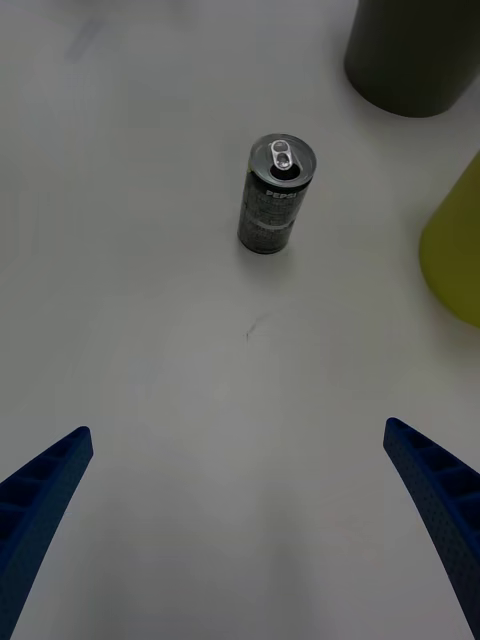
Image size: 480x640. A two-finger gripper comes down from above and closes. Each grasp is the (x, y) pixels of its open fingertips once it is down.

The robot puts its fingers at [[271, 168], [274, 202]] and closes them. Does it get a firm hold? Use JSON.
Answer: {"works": false, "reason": "too_narrow"}

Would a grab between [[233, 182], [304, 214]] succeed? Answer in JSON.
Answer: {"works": true}

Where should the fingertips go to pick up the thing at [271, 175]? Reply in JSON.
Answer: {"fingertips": [[232, 170], [316, 200]]}

